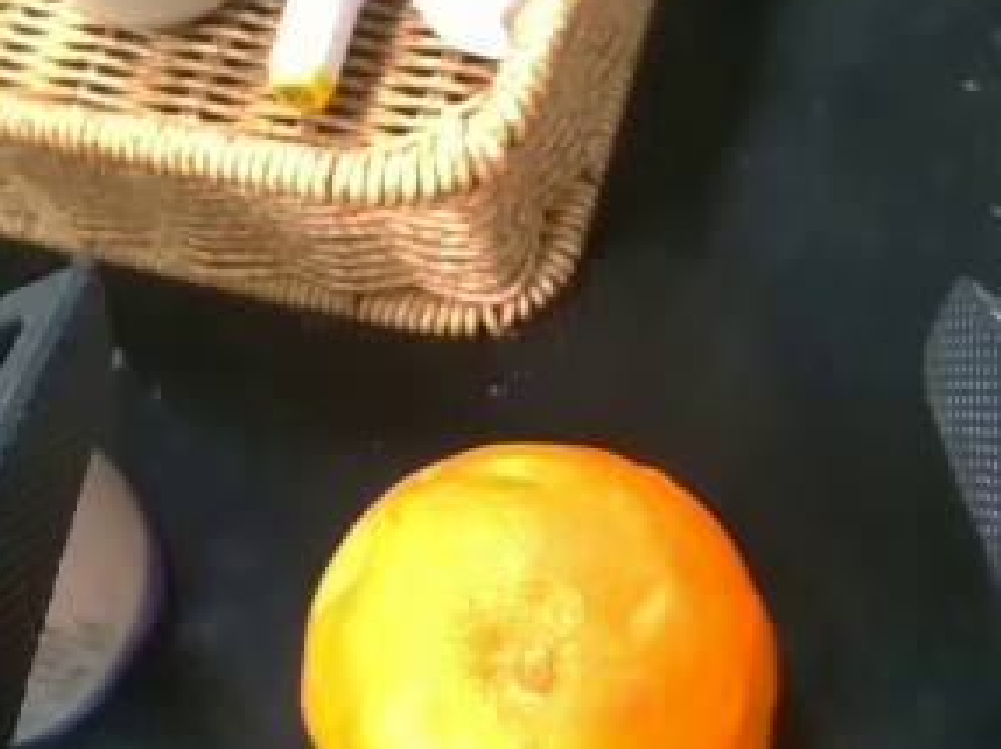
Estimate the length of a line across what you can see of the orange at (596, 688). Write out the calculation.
Real span ≈ 6.8 cm
Edges: (301, 659), (774, 706)
Span in pixels = √((774 − 301)² + (706 − 659)²) = 475 px
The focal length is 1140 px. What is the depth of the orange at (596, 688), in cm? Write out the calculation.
Distance = focal length × real span / span in pixels = 1140 × 6.8 / 475 = 16.3 cm
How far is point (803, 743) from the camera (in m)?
0.200
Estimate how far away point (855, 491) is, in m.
0.213
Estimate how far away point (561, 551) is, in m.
0.155
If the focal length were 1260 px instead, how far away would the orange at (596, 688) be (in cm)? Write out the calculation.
Distance = focal length × real span / span in pixels = 1260 × 6.8 / 475 = 18.0 cm
